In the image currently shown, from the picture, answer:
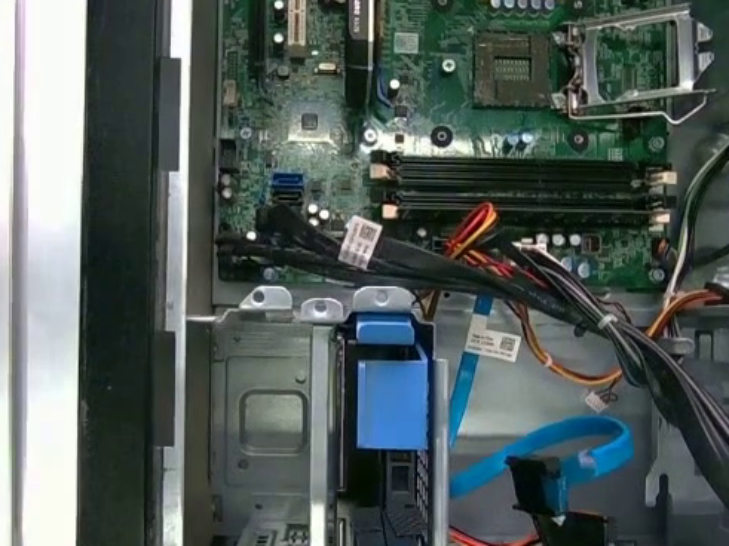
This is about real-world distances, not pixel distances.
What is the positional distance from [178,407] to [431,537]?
8.8 centimetres

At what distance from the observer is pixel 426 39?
0.328 m

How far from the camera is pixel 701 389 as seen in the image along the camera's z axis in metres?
0.241

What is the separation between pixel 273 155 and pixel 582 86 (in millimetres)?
168

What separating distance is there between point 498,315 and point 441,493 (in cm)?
14.2

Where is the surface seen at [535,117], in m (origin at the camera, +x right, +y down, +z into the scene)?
(0.092, -0.084, 0.327)

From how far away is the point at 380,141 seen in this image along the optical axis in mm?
321

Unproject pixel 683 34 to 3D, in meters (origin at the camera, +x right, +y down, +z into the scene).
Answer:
(0.162, -0.121, 0.310)

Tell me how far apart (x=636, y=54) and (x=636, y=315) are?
143mm

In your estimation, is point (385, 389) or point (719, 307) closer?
point (385, 389)

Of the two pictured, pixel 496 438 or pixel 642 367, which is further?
pixel 496 438

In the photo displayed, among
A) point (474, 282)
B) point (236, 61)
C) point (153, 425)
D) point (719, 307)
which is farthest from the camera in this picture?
point (236, 61)

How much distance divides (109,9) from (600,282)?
0.873 ft

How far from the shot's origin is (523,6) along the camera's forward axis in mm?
325

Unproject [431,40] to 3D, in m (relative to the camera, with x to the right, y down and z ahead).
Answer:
(0.036, -0.126, 0.328)

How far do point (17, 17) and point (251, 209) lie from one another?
0.178 metres

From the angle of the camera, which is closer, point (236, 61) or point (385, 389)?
point (385, 389)

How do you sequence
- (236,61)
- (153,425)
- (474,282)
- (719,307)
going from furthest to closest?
(236,61) → (719,307) → (474,282) → (153,425)

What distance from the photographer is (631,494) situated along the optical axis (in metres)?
0.329

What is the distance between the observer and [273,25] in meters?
0.321

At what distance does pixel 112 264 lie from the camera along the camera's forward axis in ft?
0.505

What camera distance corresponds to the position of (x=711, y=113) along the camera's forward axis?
32.4 cm

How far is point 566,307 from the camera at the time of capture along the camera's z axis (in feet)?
0.866
